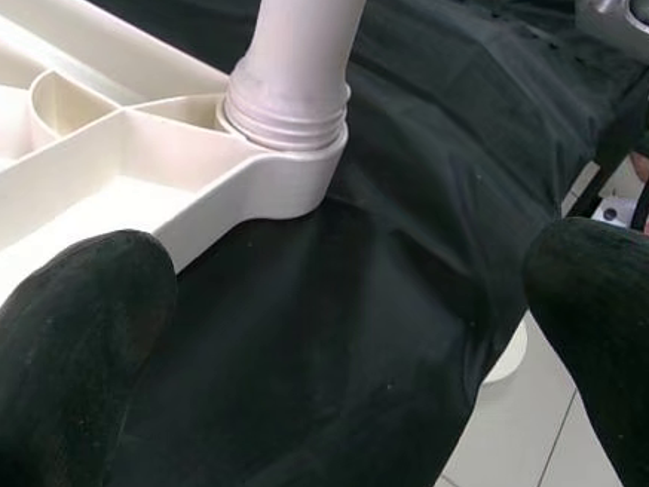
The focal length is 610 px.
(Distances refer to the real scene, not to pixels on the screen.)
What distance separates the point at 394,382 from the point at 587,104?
12.71 inches

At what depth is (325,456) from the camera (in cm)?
18.0

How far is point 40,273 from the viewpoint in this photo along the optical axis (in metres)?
0.079

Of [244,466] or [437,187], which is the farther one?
[437,187]

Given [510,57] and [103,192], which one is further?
[510,57]

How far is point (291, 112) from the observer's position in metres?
0.227

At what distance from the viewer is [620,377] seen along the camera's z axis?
3.07 inches

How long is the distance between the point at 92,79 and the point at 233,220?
0.305 feet

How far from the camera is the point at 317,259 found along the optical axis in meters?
0.242

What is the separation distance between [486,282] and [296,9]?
0.137 meters

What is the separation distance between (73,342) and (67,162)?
0.481 feet

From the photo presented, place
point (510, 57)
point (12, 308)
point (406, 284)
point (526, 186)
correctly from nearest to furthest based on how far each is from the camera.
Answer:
point (12, 308) → point (406, 284) → point (526, 186) → point (510, 57)

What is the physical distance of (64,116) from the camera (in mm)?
230

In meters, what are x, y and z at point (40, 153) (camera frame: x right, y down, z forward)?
(-0.089, -0.028, 0.184)

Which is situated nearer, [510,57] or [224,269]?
[224,269]

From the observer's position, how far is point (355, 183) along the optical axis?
0.285 metres

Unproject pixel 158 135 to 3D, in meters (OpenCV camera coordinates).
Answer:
(-0.061, -0.040, 0.218)

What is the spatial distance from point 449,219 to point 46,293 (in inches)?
9.15

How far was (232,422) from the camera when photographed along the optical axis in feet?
0.583

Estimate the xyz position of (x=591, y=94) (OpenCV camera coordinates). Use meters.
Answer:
(0.200, -0.112, 0.452)

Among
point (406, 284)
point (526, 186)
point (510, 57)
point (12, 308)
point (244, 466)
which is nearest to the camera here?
point (12, 308)

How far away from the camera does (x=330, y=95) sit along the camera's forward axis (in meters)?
0.232

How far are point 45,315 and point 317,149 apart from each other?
0.589 feet
